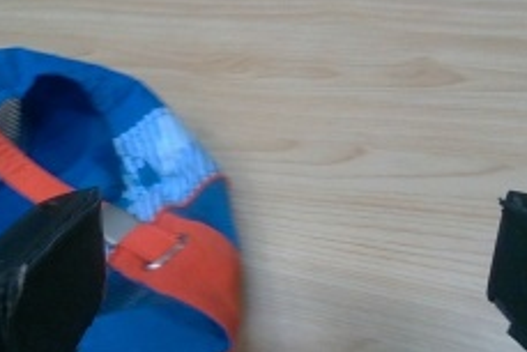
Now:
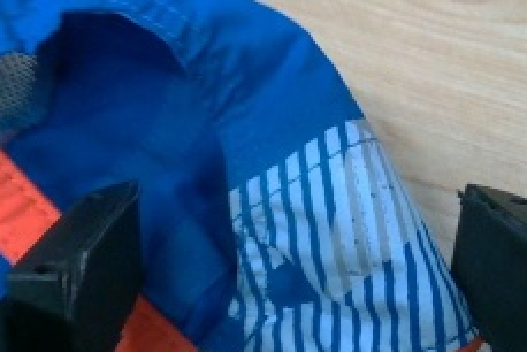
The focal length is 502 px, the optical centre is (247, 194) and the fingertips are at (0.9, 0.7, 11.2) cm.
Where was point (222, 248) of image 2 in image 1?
[113, 172]
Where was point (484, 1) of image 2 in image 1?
[246, 70]
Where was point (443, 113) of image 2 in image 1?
[227, 120]
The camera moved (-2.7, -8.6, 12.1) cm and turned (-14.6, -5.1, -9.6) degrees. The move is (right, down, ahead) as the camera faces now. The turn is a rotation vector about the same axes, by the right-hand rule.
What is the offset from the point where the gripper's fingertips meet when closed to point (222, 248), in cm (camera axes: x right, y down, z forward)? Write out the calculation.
Same point in image 1: (113, 172)
Lens distortion: small
Without the rotation = (113, 172) rotated by (14.6, 5.1, 9.6) degrees = (171, 22)
Disparity in y = 22 - 248 = -226 px
Pixels from centre = 22 - 194 = -172 px
Depth = (focal length × move down - pixels from centre × move ahead) / disparity = (502 × (-8.6) - (-172) × 12.1) / (-226) = (-4317.2 - (-2081.2)) / (-226) = -2236 / (-226) = 9.9 cm
Right of the camera = (x - centre x) × depth / focal length = (222 - 247) × 9.9 / 502 = -0.5 cm
Down from the camera = (y - centre y) × depth / focal length = (248 - 194) × 9.9 / 502 = 1.1 cm
Offset = (right, down, depth) - fingertips = (-0.5, 1.1, 9.9) - (0.9, 0.7, 11.2) = (-1.4, 0.4, -1.3) cm
If I closed now, would that point be between the fingertips? yes
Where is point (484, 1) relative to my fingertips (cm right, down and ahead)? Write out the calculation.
Same point in image 1: (246, 70)
Lens distortion: small
Without the rotation = (246, 70) rotated by (14.6, 5.1, 9.6) degrees = (328, -73)
Disparity in x = 328 - 484 = -156 px
Pixels from centre = 328 - 247 = 81 px
Depth = (focal length × move right - pixels from centre × move ahead) / disparity = (502 × (-2.7) - 81 × 12.1) / (-156) = (-1355.4 - 980.1) / (-156) = -2335.5 / (-156) = 15.0 cm
Right of the camera = (x - centre x) × depth / focal length = (484 - 247) × 15.0 / 502 = 7.1 cm
Down from the camera = (y - centre y) × depth / focal length = (1 - 194) × 15.0 / 502 = -5.8 cm
Offset = (right, down, depth) - fingertips = (7.1, -5.8, 15.0) - (0.9, 0.7, 11.2) = (6.2, -6.5, 3.8) cm
If I closed now, would that point be between the fingertips? no
